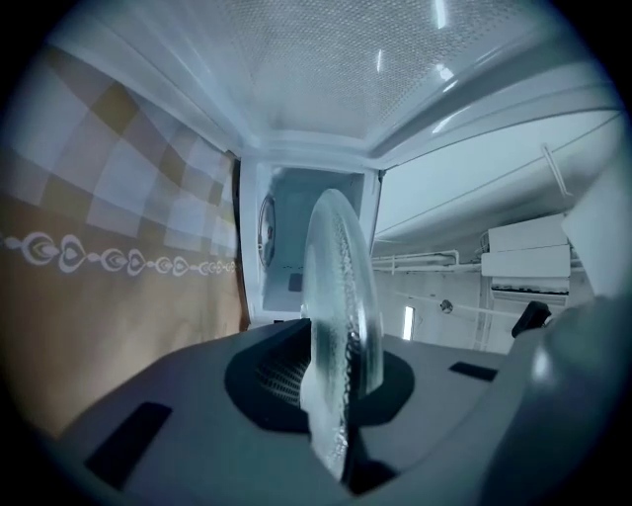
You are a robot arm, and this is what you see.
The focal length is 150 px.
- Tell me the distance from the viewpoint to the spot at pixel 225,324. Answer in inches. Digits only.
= 8.4
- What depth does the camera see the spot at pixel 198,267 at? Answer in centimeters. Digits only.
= 15.1
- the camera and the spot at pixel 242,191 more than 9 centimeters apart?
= yes
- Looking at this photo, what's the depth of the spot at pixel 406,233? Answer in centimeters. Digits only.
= 224.3
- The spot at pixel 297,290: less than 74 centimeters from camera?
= yes
